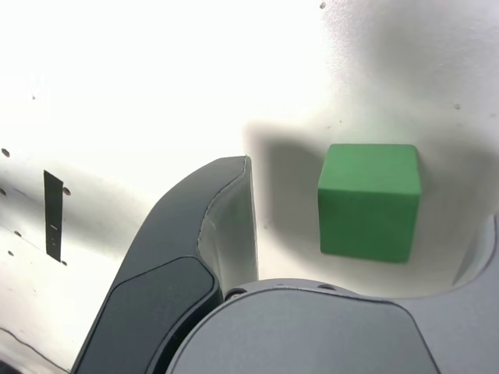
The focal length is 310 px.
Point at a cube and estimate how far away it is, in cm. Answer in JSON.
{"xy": [369, 185], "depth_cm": 12.5}
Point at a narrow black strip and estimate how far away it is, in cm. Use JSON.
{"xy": [52, 183], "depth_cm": 27.1}
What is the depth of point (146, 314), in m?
0.064
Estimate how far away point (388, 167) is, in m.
0.132
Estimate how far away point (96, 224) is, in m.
0.284
